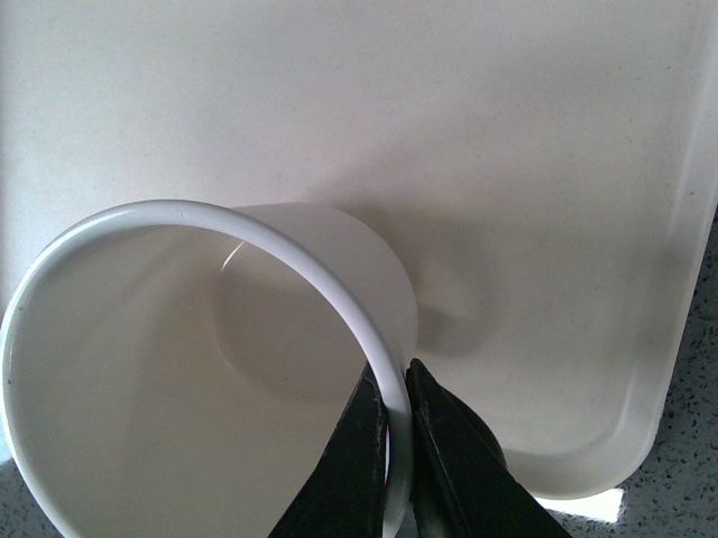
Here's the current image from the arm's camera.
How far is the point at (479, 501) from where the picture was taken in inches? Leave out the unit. 2.4
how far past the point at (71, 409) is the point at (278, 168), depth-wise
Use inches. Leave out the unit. 2.8
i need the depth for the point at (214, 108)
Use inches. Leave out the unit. 7.1
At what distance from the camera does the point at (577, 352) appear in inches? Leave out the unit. 6.7
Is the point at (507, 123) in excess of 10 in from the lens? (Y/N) N.
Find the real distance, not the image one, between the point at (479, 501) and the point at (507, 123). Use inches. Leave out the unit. 5.4
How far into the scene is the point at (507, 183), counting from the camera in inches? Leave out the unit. 6.5
